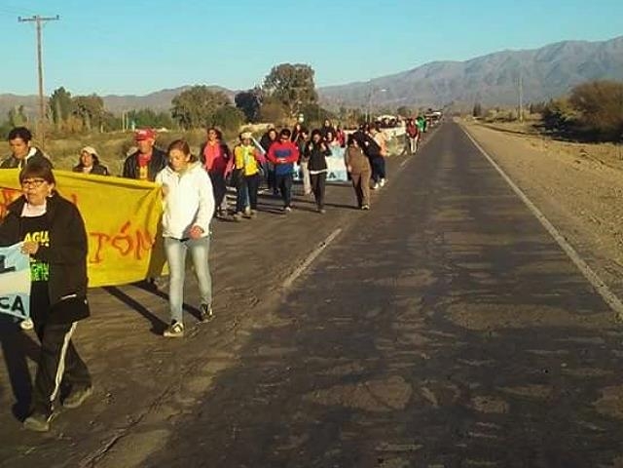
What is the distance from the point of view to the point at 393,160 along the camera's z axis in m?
40.8

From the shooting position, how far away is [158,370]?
6.95 metres

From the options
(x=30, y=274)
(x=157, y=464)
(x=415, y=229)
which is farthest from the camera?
(x=415, y=229)

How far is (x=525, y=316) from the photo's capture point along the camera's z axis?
27.9 feet

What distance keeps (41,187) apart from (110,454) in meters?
1.74

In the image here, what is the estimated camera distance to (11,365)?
7199 mm

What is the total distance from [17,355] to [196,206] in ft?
6.71

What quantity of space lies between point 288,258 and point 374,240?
2.12m

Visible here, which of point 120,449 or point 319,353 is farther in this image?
point 319,353

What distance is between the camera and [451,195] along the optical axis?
858 inches

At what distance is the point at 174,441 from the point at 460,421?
1792mm

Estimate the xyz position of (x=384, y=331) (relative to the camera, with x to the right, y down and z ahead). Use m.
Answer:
(0.66, 0.88, 8.00)

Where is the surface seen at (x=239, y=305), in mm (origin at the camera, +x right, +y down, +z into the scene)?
(-753, 753, 9320)

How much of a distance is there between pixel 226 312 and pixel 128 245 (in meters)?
1.63

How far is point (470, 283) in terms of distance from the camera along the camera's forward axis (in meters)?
10.3

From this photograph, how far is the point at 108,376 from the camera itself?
6.81 metres

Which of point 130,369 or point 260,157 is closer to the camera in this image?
point 130,369

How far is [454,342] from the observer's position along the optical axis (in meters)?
7.57

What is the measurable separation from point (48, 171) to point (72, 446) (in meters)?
1.75

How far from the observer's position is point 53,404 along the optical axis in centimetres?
596

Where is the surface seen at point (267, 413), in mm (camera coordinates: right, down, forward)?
(-292, 1184, 5840)

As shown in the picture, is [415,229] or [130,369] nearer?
[130,369]

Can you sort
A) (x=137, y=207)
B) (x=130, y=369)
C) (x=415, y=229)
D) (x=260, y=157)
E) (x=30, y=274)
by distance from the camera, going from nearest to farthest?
(x=30, y=274) → (x=130, y=369) → (x=137, y=207) → (x=415, y=229) → (x=260, y=157)
